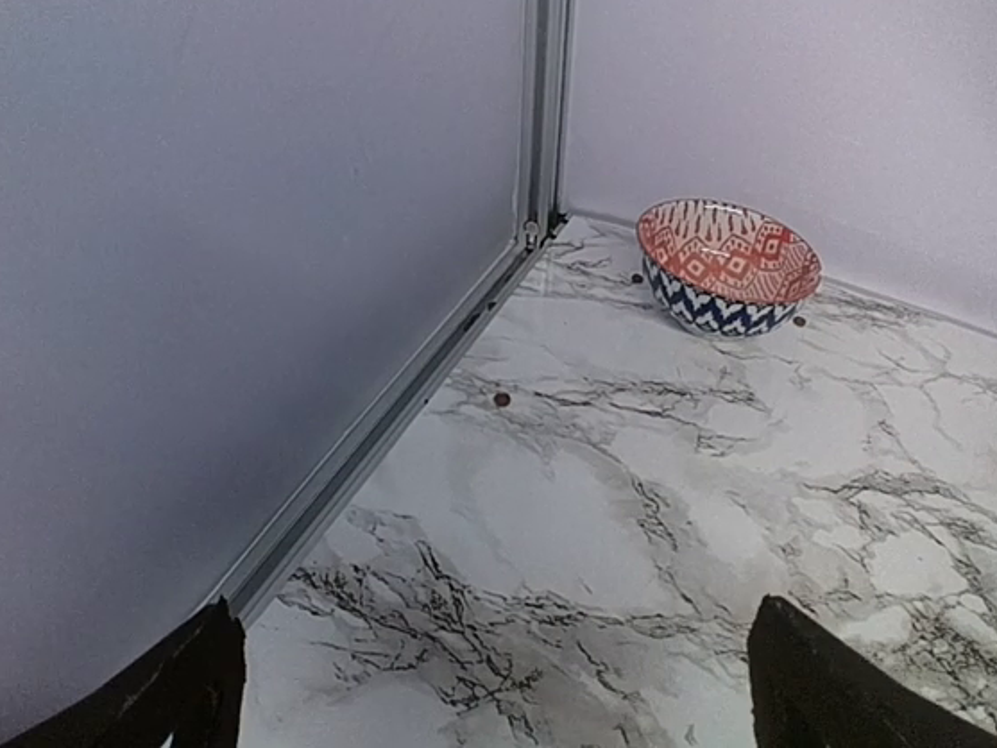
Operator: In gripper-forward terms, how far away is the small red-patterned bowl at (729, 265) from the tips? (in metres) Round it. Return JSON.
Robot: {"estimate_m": 0.30}
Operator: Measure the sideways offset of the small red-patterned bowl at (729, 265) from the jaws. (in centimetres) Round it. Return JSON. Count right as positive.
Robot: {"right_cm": 16}
